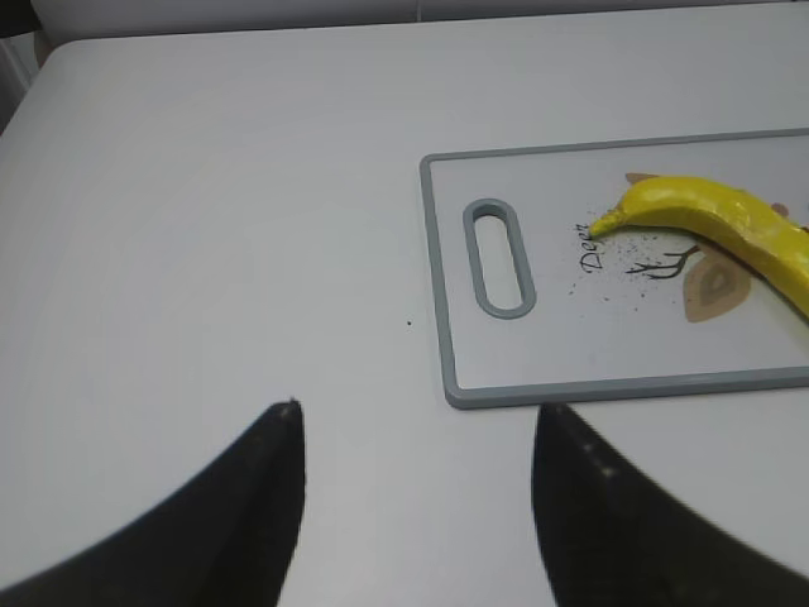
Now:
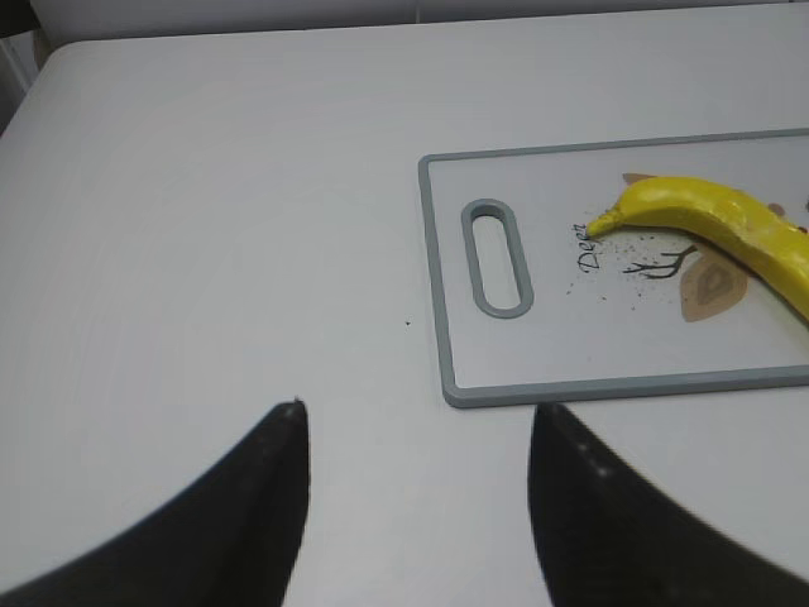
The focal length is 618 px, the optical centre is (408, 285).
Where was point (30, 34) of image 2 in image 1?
[32, 34]
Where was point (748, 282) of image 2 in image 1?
[752, 282]
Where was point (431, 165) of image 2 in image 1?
[433, 164]
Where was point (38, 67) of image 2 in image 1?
[39, 66]
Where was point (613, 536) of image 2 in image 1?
on the gripper
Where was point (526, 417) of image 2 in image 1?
[529, 418]
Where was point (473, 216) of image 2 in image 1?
[475, 216]
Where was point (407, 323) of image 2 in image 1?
[408, 322]
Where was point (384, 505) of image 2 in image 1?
[386, 506]
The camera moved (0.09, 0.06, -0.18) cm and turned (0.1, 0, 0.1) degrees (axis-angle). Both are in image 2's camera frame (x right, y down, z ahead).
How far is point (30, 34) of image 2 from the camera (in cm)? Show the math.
Match in image 1: (32, 34)
Lens distortion: small
Corrected for the turn = (32, 34) rotated by (-0.1, 0, -0.1) degrees = (32, 36)
Parallax in x = 32 − 30 = 2 px, too small to triangulate
Depth by eye ≈ 64.6 cm
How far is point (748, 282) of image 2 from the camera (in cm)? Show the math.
Match in image 1: (752, 282)
Lens distortion: small
Corrected for the turn = (752, 282) rotated by (-0.1, 0, -0.1) degrees = (752, 282)
Parallax in x = 752 − 748 = 4 px, too small to triangulate
Depth by eye ≈ 41.4 cm
